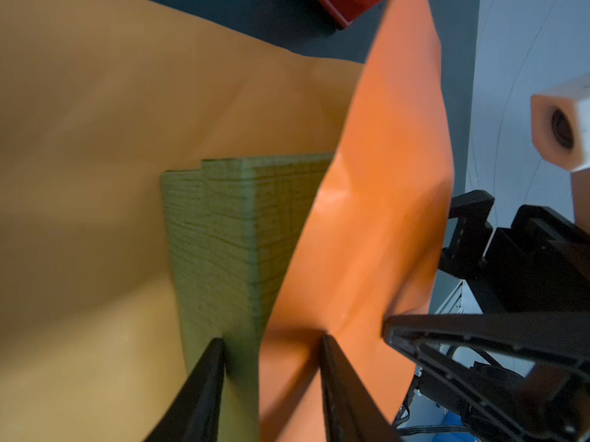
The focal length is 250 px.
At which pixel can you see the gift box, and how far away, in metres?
(226, 229), 0.074 metres

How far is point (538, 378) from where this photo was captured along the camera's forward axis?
12.0 centimetres

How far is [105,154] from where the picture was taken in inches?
3.67

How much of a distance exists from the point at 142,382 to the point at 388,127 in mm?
149

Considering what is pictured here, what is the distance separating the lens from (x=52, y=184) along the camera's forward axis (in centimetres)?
8.3

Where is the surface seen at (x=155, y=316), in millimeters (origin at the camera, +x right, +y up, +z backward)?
(-69, -44, -117)

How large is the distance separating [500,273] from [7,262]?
0.874 feet

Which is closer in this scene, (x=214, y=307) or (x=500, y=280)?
(x=214, y=307)

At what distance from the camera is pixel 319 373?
9.3 cm

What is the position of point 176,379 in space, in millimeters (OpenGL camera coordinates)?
(-64, -79, -129)

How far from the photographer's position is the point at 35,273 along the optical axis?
8.3 centimetres

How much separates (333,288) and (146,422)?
0.390ft

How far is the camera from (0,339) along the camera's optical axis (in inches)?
3.09

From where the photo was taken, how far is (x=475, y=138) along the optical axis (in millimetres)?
553

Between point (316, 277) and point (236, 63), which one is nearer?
point (316, 277)

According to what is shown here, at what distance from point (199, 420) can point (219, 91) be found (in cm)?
13.0

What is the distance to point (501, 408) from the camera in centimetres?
12.2

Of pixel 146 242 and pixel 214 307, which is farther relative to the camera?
pixel 146 242
